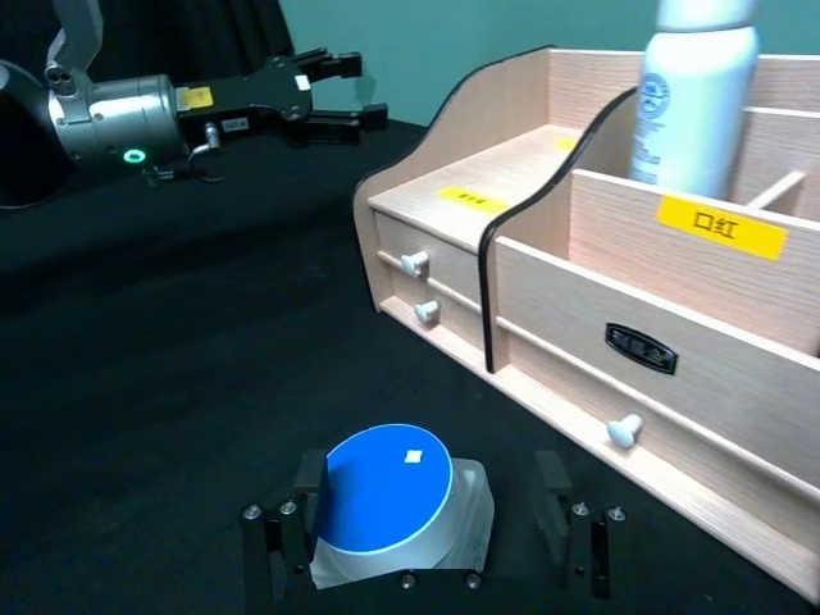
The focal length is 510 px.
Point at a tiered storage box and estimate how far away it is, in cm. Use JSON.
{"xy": [602, 256], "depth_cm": 26.2}
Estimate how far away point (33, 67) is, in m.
0.75
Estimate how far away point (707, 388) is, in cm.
18.0
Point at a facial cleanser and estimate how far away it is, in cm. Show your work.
Location: (692, 96)
Edge pixels: (641, 79), (744, 102)
Apparent span = √((744 − 641)² + (102 − 79)²) = 106 px
Real span ≈ 4.3 cm
Depth = focal length × real span / apparent span = 510 × 4.3 / 106 = 20.7 cm
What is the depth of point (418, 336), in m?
0.33
